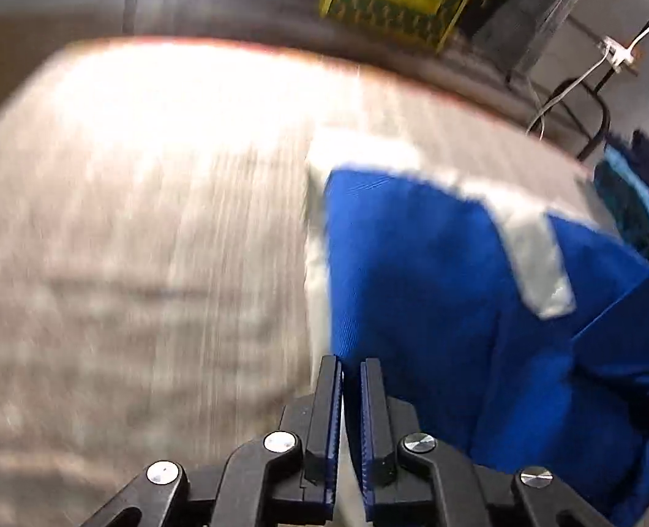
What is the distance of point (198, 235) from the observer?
27.0 cm

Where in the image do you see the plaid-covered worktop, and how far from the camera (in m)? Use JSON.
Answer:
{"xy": [103, 266], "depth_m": 0.230}

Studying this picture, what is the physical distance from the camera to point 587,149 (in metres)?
1.077

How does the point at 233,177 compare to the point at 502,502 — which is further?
the point at 233,177

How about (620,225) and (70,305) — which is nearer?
(70,305)

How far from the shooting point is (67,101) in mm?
314

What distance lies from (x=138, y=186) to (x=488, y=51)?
89.1 cm

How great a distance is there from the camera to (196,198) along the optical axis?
289mm

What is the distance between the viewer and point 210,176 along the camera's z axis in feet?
1.006

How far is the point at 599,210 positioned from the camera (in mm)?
505

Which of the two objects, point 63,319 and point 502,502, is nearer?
point 502,502

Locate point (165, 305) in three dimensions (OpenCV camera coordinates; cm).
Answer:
(-10.5, 2.6, 23.1)

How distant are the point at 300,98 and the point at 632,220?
52.9 centimetres

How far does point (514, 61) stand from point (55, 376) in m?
1.027

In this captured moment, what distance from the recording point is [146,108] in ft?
1.098

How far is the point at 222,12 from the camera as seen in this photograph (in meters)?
0.814

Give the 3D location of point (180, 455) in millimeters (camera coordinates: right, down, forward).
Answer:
(-84, 108, 183)

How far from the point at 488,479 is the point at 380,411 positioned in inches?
1.30
